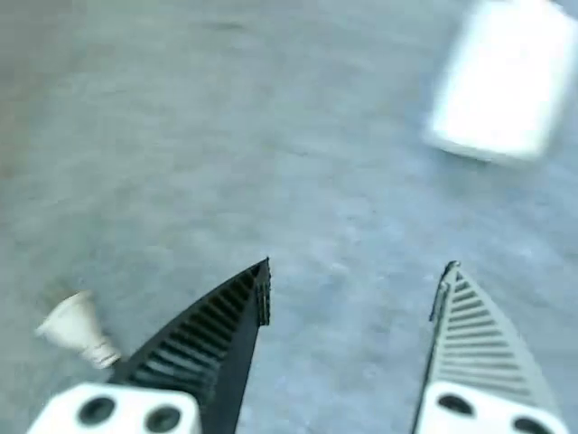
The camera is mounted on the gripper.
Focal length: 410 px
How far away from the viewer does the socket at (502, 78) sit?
roughly 13.3 cm
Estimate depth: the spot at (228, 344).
roughly 9.5 cm
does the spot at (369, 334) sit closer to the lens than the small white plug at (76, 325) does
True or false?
true
